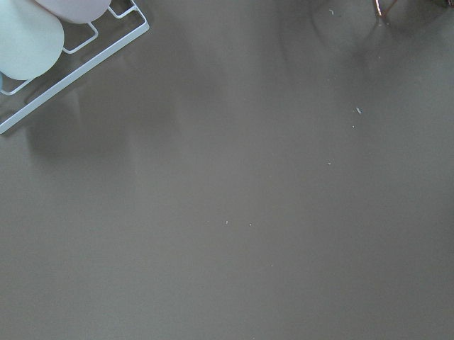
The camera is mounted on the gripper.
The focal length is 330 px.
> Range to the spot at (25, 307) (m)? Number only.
0.373
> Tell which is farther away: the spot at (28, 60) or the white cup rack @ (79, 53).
white cup rack @ (79, 53)
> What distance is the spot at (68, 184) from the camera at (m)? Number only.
0.388
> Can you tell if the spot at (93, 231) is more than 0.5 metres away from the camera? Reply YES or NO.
NO.
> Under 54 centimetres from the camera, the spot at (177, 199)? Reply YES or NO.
YES.
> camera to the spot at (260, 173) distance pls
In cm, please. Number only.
38.4
